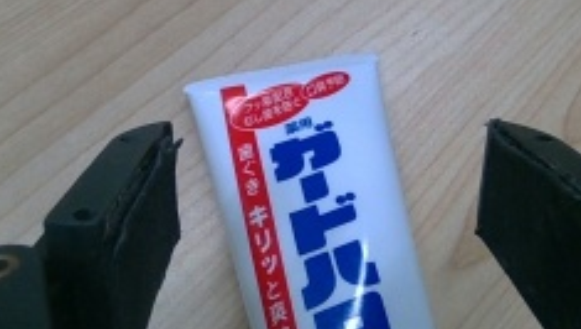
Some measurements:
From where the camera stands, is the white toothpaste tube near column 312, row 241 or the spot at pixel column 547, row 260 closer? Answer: spot at pixel column 547, row 260
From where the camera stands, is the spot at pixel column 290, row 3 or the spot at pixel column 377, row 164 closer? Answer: spot at pixel column 377, row 164
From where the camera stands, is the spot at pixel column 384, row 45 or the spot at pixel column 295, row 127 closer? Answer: spot at pixel column 295, row 127
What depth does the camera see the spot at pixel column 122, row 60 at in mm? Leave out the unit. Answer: 177
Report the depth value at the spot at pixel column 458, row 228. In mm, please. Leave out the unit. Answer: 168
